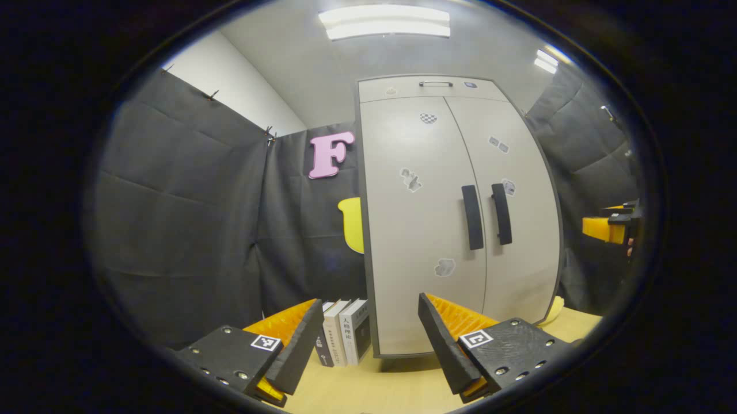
### what's the real distance the spot at x=426, y=187 to the spot at x=282, y=198
884 millimetres

### From where the camera stands, is the spot at x=273, y=237 or the spot at x=389, y=333 closer?
The spot at x=389, y=333

### Estimate the distance between the camera and the spot at x=282, y=198.
1008 millimetres

### What's the camera depth reading for the spot at x=337, y=96?
1851 millimetres

### I need to know: is the spot at x=379, y=322 nearer the camera than the spot at x=352, y=211 is? Reply YES or NO.
YES

### Find the depth of the spot at x=426, y=187.
388 millimetres

